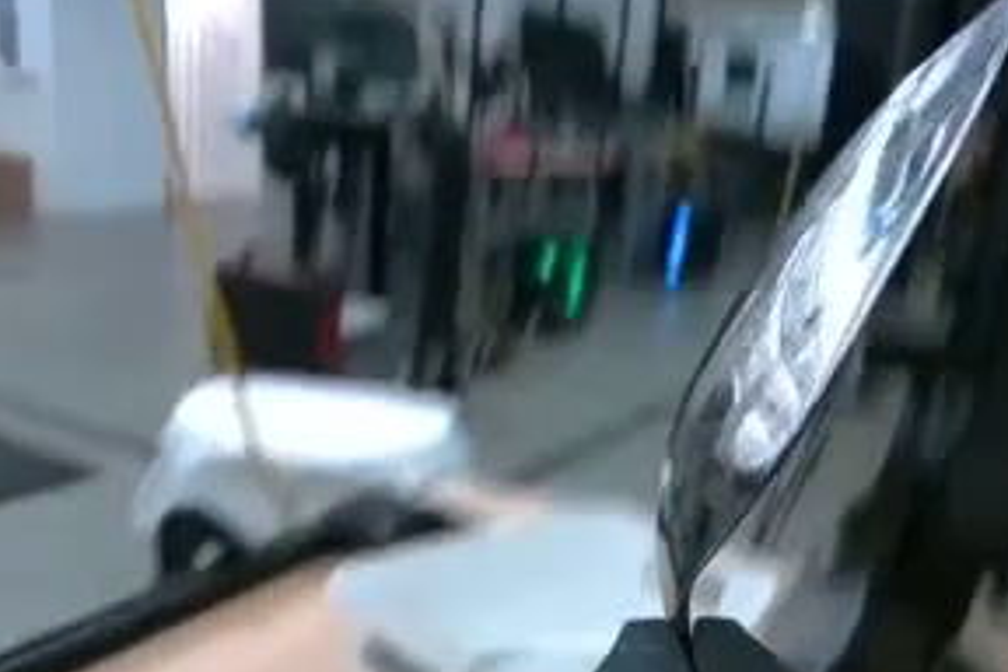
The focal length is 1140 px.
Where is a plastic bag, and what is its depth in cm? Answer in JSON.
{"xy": [841, 229], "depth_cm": 10.2}
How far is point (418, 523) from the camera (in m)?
0.767
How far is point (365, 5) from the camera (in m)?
4.143
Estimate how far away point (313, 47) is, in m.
4.159
